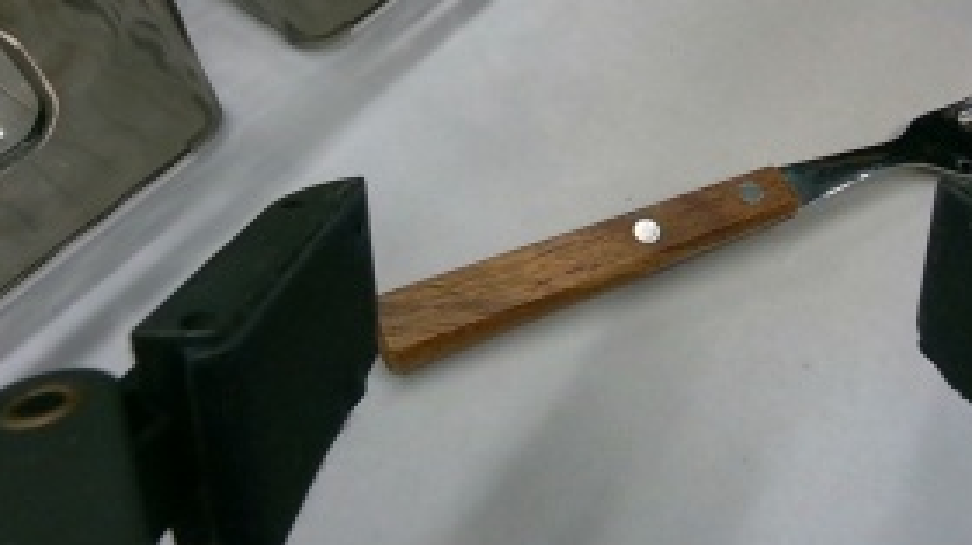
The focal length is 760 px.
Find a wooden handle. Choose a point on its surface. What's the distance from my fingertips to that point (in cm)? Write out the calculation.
Where the fingertips would meet: at (654, 217), depth ≈ 11.4 cm
Wooden handle: at (484, 296), depth ≈ 15.7 cm
Ahead = object depth - fingertip depth = 15.7 - 11.4 = 4.3 cm
Right of the fingertips ≈ -3.2 cm
Down from the fingertips ≈ 2.0 cm
Total distance = √(ahead² + right² + down²) = √(4.3² + (-3.2)² + 2.0²) = 5.7 cm
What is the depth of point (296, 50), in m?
0.211
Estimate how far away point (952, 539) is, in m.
0.142
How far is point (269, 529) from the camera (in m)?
0.069
